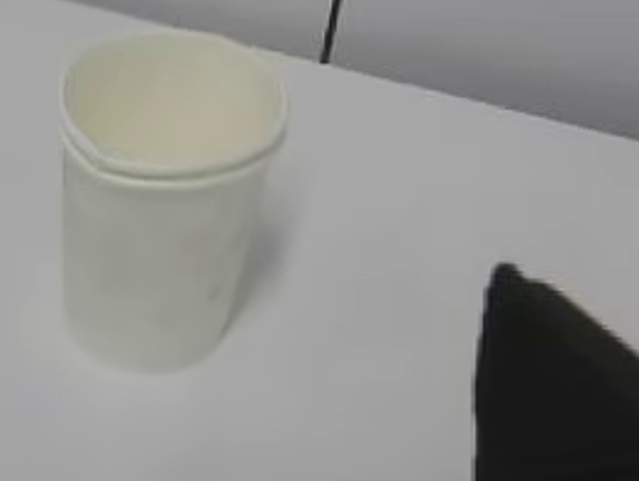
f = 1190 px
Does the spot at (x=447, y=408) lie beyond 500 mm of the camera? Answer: nope
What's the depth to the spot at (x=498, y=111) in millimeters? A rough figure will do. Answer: 547
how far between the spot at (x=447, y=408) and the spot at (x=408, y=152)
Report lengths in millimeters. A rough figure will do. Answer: 142
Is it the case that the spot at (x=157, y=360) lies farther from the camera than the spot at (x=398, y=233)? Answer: nope
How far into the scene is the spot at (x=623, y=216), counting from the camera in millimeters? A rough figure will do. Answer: 497
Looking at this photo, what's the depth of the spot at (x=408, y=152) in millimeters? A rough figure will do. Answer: 508
